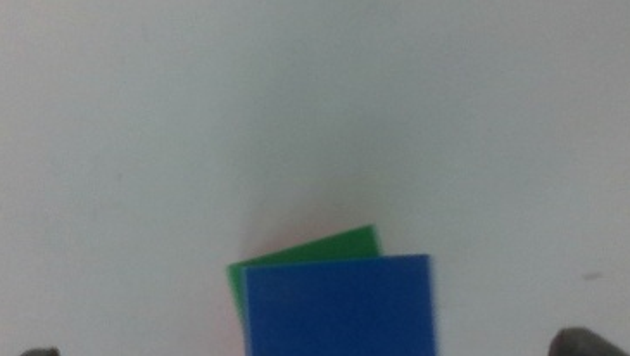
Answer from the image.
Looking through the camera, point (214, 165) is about 0.343 m away.
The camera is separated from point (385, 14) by 0.360 m.
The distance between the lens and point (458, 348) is 0.347 m.
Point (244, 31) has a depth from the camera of 0.352 m.
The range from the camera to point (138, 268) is 0.333 m.
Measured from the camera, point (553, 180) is 0.361 m away.
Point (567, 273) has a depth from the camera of 0.357 m.
